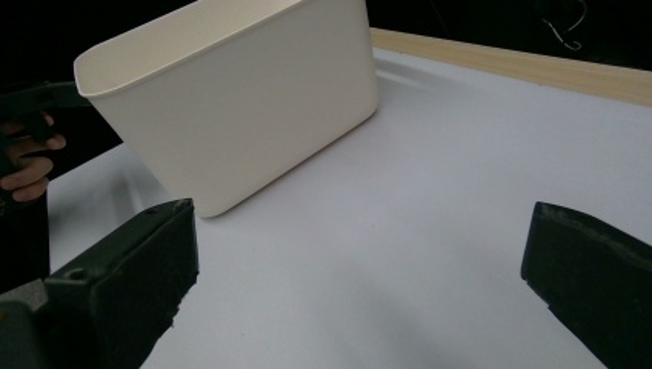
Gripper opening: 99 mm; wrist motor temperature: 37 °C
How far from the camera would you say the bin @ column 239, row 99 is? The bin @ column 239, row 99 sits about 27.1 cm away.
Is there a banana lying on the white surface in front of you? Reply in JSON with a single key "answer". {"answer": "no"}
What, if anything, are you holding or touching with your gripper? My gripper isn't holding anything; its jaws are open and empty.
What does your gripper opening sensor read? My gripper opening reads 99 mm.
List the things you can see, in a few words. Cream container, white tabletop, gripper jaws, hand, wooden edge
